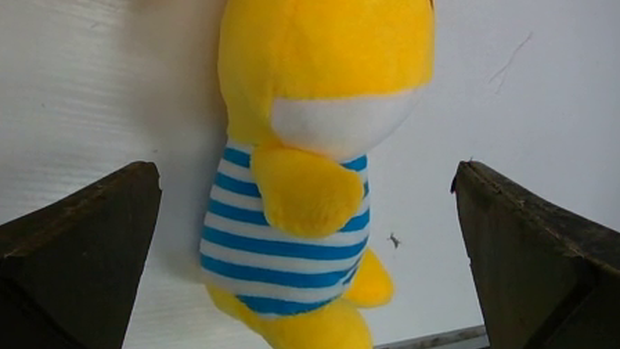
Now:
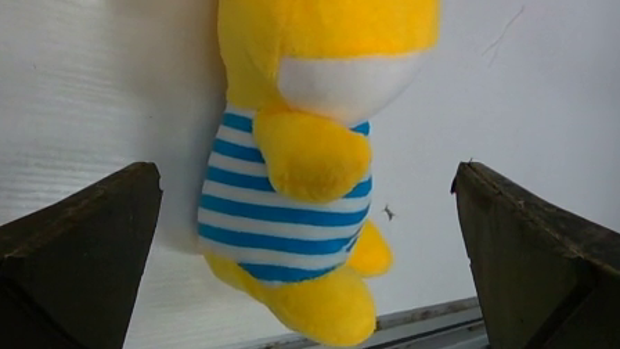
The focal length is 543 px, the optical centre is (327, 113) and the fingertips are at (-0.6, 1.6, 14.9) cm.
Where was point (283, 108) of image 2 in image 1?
[277, 145]
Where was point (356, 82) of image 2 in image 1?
[347, 121]
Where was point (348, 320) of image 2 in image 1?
out of view
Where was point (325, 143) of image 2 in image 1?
[318, 180]
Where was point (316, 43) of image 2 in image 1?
[307, 85]
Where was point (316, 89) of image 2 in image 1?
[308, 128]
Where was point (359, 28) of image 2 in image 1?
[348, 69]
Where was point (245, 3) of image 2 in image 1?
[242, 45]
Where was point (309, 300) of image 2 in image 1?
[305, 332]
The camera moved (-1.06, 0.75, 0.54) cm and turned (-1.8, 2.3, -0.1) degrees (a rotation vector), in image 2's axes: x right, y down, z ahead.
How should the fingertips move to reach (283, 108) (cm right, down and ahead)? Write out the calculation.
Match in image 1: (277, 145)
Lens distortion: small
With the camera's turn undone = (277, 145) rotated by (1.8, -2.3, 0.1) degrees = (255, 128)
Parallax in x = 255 - 283 = -28 px
Pixels from centre = 255 - 327 = -72 px
Depth = (focal length * move right - pixels from centre * move ahead) / parallax = (543 * (-1.06) - (-72) * 0.54) / (-28) = (-575.58 - (-38.88)) / (-28) = -536.7 / (-28) = 19.2 cm
Right of the camera = (x - centre x) * depth / focal length = (283 - 327) * 19.2 / 543 = -1.6 cm
Down from the camera = (y - centre y) * depth / focal length = (108 - 113) * 19.2 / 543 = -0.2 cm
Offset = (right, down, depth) - fingertips = (-1.6, -0.2, 19.2) - (-0.6, 1.6, 14.9) = (-1.0, -1.8, 4.3) cm
Would closing now pinch that exact spot? no
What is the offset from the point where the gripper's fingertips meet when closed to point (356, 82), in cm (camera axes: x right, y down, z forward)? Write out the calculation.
Match in image 1: (347, 121)
Lens distortion: small
With the camera's turn undone = (347, 121) rotated by (1.8, -2.3, 0.1) degrees = (325, 104)
Parallax in x = 325 - 356 = -31 px
Pixels from centre = 325 - 327 = -2 px
Depth = (focal length * move right - pixels from centre * move ahead) / parallax = (543 * (-1.06) - (-2) * 0.54) / (-31) = (-575.58 - (-1.08)) / (-31) = -574.5 / (-31) = 18.5 cm
Right of the camera = (x - centre x) * depth / focal length = (356 - 327) * 18.5 / 543 = 1.0 cm
Down from the camera = (y - centre y) * depth / focal length = (82 - 113) * 18.5 / 543 = -1.1 cm
Offset = (right, down, depth) - fingertips = (1.0, -1.1, 18.5) - (-0.6, 1.6, 14.9) = (1.6, -2.7, 3.6) cm
Would closing now pinch that exact spot? no
